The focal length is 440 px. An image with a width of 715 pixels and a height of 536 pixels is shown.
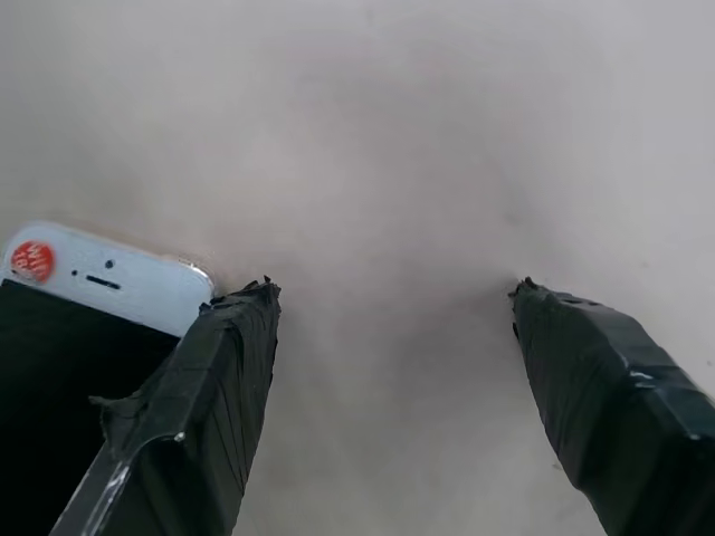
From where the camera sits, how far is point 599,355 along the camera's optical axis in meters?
0.066

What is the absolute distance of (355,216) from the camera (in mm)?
103

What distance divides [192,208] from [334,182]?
3.5 cm

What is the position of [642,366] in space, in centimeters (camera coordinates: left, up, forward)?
(-4.1, -1.4, 6.1)

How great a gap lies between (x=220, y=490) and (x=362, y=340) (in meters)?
0.048

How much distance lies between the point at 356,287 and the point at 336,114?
40 mm

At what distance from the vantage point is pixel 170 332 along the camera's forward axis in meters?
0.108

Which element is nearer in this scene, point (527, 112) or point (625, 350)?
point (625, 350)

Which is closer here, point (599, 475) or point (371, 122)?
point (599, 475)

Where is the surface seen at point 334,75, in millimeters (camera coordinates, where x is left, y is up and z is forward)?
(4, 44, 100)

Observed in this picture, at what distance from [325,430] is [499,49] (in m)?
0.095

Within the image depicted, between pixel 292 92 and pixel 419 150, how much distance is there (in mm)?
32

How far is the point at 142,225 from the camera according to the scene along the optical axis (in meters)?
0.109

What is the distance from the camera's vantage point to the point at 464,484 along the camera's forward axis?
9.8 cm

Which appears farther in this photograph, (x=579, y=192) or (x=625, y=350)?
(x=579, y=192)

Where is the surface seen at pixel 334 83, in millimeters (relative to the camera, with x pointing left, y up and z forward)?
(4, 42, 100)

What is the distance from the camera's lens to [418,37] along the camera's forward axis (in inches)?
3.78

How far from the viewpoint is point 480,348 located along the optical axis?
0.334ft

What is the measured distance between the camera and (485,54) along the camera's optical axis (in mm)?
95

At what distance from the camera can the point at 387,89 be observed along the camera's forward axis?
99 millimetres
